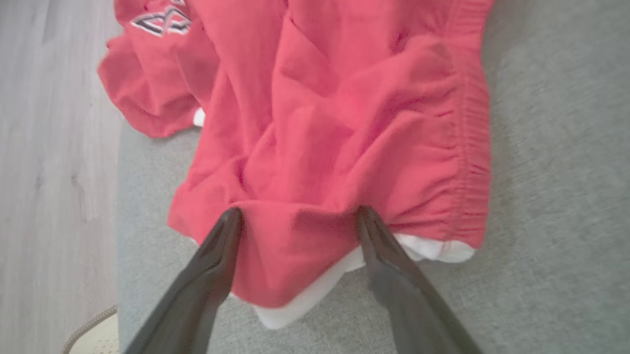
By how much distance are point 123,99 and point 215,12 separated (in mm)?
116

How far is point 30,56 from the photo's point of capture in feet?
3.857

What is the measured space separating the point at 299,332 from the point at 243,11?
0.514 feet

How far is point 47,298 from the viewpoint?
0.692 m

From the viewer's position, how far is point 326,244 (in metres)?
0.098

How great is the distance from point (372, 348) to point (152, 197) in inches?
7.03

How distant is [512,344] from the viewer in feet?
0.365

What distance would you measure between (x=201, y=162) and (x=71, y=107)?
1.152 meters

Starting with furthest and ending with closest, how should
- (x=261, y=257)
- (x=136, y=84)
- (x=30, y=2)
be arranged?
(x=30, y=2) → (x=136, y=84) → (x=261, y=257)

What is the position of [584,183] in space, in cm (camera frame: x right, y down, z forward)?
(11.1, 0.3, 12.1)

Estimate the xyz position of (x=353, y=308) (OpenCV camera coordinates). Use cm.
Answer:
(1.8, 6.2, 13.4)

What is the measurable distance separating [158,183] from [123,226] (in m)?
0.046

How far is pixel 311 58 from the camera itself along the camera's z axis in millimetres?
131

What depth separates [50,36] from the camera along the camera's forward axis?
1174 millimetres

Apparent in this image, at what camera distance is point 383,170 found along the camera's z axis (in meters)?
0.104

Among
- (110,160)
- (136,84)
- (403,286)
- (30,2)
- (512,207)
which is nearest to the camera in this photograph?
(403,286)

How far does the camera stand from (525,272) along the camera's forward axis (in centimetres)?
11.7

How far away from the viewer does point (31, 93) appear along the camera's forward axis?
1.063m

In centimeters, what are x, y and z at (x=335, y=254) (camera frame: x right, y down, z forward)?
(0.7, 2.7, 10.0)

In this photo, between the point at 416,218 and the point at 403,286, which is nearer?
the point at 403,286

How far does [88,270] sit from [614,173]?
36.70 inches

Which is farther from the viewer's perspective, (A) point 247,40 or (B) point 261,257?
(A) point 247,40
